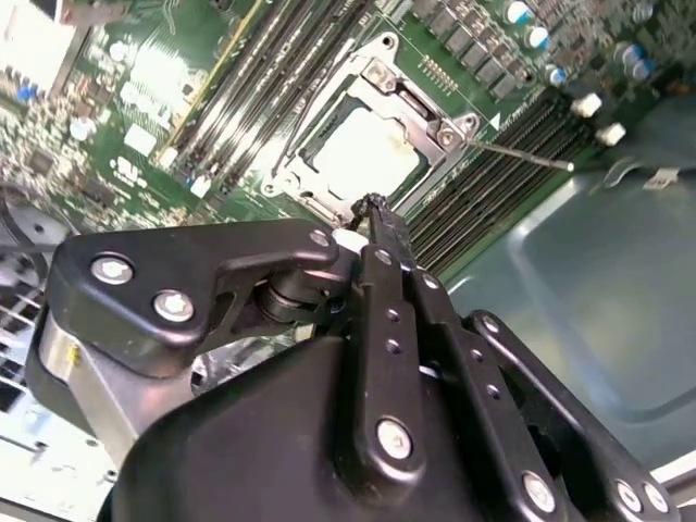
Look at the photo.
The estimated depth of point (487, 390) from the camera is 9 cm.
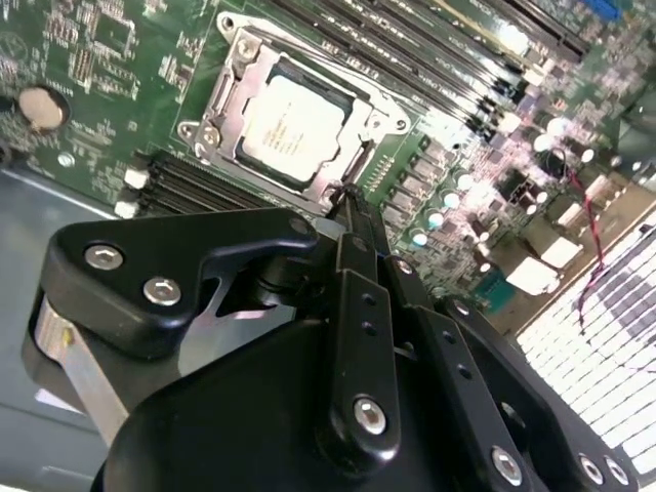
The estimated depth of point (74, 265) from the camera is 7 cm.
